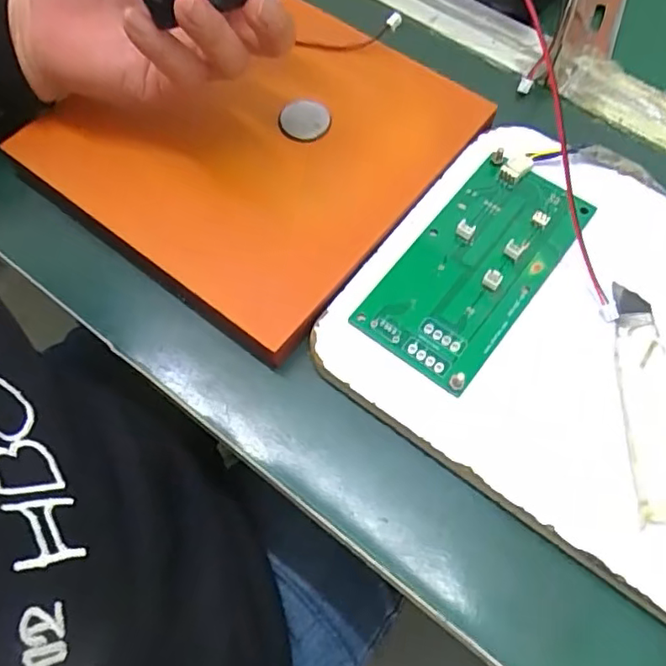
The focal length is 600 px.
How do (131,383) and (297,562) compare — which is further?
(297,562)

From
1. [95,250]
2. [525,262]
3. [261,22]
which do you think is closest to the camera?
[261,22]

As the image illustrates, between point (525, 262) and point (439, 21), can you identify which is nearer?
point (525, 262)

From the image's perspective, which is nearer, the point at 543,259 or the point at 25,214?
the point at 543,259

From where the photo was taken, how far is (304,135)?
0.34m

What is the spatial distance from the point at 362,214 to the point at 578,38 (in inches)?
8.44

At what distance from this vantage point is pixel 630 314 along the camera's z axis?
0.953 feet

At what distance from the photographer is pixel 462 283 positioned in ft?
0.98

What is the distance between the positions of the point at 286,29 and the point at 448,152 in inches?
4.34

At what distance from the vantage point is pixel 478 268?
0.986ft

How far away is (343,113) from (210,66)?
8.7cm

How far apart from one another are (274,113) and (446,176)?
10.4 centimetres

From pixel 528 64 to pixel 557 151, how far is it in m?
0.10

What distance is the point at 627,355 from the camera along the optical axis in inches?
11.13

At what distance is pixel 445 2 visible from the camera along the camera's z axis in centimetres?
41.9

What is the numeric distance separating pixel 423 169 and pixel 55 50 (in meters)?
0.20

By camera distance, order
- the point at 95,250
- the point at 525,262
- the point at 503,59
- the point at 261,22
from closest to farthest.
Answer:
the point at 261,22 < the point at 525,262 < the point at 95,250 < the point at 503,59

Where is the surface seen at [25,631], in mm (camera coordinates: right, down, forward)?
(-87, 84, 168)

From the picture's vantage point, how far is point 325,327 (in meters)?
0.29

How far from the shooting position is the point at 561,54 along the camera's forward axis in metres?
0.37

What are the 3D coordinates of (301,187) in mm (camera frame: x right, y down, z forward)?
(-17, -78, 320)

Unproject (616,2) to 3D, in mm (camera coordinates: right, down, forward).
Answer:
(197, -229, 414)

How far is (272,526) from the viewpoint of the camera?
1.368 ft
